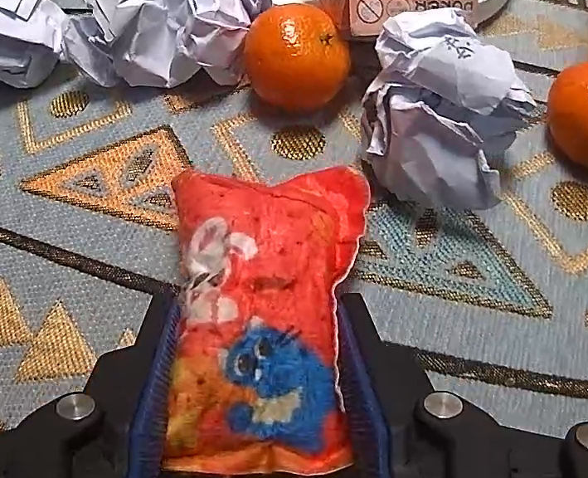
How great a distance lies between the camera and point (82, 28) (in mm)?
173

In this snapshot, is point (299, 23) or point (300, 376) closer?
point (300, 376)

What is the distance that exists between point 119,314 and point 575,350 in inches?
5.30

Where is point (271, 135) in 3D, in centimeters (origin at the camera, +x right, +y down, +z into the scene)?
(-0.8, -3.6, 17.8)

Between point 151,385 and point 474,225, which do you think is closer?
point 151,385

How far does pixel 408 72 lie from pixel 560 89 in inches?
2.53

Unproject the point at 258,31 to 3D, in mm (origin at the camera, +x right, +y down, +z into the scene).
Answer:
(-11, -69, 161)

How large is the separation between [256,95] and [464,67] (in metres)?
0.088

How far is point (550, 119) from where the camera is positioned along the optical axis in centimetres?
15.9

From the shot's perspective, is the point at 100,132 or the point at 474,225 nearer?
the point at 474,225

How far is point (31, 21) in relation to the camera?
17.6 cm

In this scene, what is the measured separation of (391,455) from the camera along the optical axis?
7.5 cm

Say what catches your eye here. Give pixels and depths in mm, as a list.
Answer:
- red plush pouch (262,319): 111 mm

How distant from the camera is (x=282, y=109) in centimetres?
18.4

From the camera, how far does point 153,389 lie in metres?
0.090

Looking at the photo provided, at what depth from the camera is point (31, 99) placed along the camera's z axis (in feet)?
0.651

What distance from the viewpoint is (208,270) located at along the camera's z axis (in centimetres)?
11.6

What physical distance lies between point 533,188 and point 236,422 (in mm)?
122
